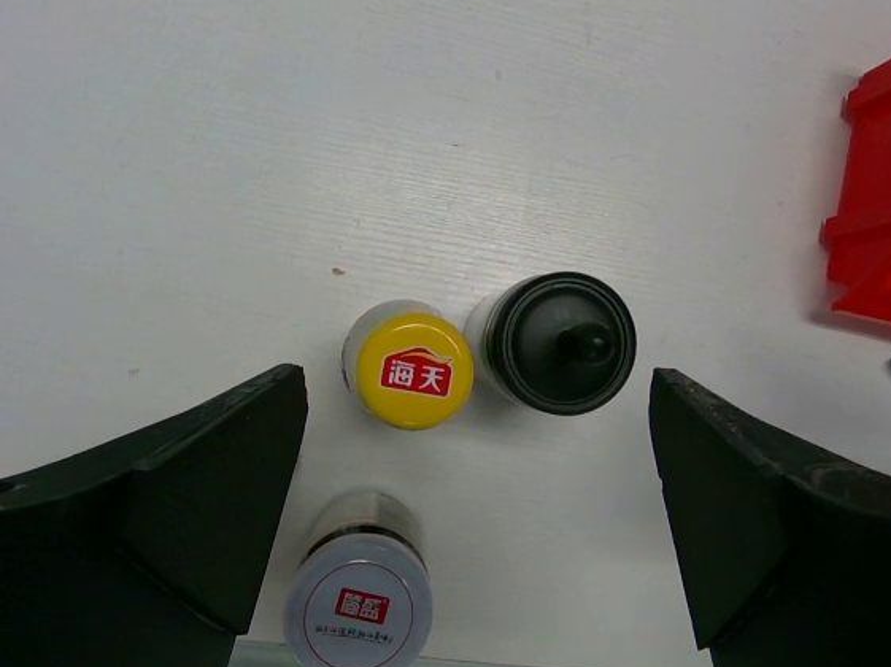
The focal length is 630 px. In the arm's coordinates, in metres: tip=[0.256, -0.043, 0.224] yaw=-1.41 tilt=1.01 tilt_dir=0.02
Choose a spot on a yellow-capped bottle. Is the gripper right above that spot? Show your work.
Yellow-capped bottle: at (410, 370)
Spot straight below the gripper: (459, 380)
Error right in the image ≈ -0.014 m
Error up in the image ≈ 0.002 m
Image right, in the arm's axes = (cos(yaw), sin(yaw)) = (cos(-1.41), sin(-1.41)) = (0.160, -0.987)
Image up, in the arm's axes = (-sin(yaw), cos(yaw)) = (0.987, 0.160)
Move = error right * image right + error up * image up = -0.014 * (0.160, -0.987) + 0.002 * (0.987, 0.160) = (0.000, 0.014) m
New position = tip + move = (0.256, -0.043) + (0.000, 0.014) = (0.256, -0.029) m
Distance to move = sqrt(0.000^2 + 0.014^2) = 0.014 m
Lined up (within 0.02 m)? 0.014 < 0.02, so yes
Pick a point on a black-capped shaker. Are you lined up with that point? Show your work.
Black-capped shaker: at (556, 343)
Spot straight below the gripper: (459, 380)
Error right in the image ≈ 0.051 m
Error up in the image ≈ 0.014 m
Image right, in the arm's axes = (cos(yaw), sin(yaw)) = (cos(-1.41), sin(-1.41)) = (0.160, -0.987)
Image up, in the arm's axes = (-sin(yaw), cos(yaw)) = (0.987, 0.160)
Move = error right * image right + error up * image up = 0.051 * (0.160, -0.987) + 0.014 * (0.987, 0.160) = (0.022, -0.048) m
New position = tip + move = (0.256, -0.043) + (0.022, -0.048) = (0.278, -0.091) m
Distance to move = sqrt(0.022^2 + (-0.048)^2) = 0.053 m
Lined up (within 0.02 m)? 0.053 >= 0.02, so no
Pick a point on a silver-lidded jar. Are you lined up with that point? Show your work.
Silver-lidded jar: at (361, 609)
Spot straight below the gripper: (459, 380)
Error right in the image ≈ -0.025 m
Error up in the image ≈ -0.093 m
Image right, in the arm's axes = (cos(yaw), sin(yaw)) = (cos(-1.41), sin(-1.41)) = (0.160, -0.987)
Image up, in the arm's axes = (-sin(yaw), cos(yaw)) = (0.987, 0.160)
Move = error right * image right + error up * image up = -0.025 * (0.160, -0.987) + (-0.093) * (0.987, 0.160) = (-0.096, 0.010) m
New position = tip + move = (0.256, -0.043) + (-0.096, 0.010) = (0.160, -0.033) m
Distance to move = sqrt((-0.096)^2 + 0.010^2) = 0.097 m
Lined up (within 0.02 m)? 0.097 >= 0.02, so no
